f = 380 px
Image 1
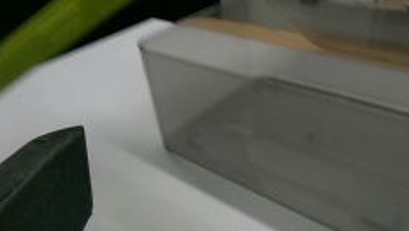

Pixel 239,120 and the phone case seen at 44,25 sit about 5.2 in from each other.
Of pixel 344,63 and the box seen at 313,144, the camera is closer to the box seen at 313,144.
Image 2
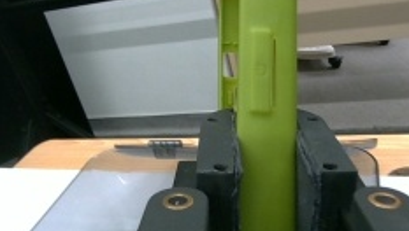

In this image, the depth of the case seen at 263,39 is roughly 3.5 in.
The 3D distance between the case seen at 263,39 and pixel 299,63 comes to 79.2 in.
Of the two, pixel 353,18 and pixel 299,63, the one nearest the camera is pixel 353,18.
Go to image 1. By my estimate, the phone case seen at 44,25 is 6.3 in from the camera.
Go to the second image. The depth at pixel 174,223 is 2.5 in.
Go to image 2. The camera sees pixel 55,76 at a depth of 58.0 in.
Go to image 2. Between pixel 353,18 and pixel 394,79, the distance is 21.1 in.
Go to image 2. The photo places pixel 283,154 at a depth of 3.5 in.
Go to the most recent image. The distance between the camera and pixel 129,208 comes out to 14.6 in.
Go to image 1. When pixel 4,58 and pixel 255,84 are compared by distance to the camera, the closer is pixel 4,58.
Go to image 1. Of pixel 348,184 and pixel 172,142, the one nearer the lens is pixel 348,184.
